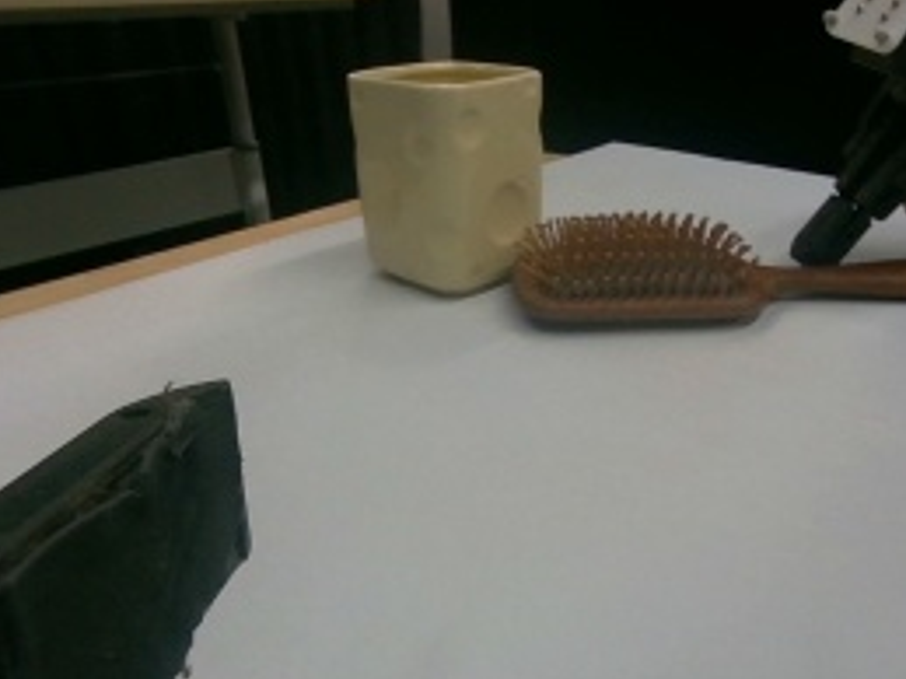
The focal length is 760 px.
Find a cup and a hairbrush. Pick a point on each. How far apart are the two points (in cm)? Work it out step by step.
Cup: pixel (446, 113), depth ≈ 36.1 cm
Hairbrush: pixel (613, 267), depth ≈ 37.3 cm
Difference across the image ≈ 10.8 cm
Depth difference = 37.3 - 36.1 = 1.2 cm
Straight-line distance = √(difference across the image² + depth difference²) = √(10.8² + 1.2²) = 10.9 cm
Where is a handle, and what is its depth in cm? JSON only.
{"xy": [883, 278], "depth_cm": 41.1}
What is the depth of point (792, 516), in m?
0.250
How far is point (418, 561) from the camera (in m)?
0.229
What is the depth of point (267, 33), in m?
2.119
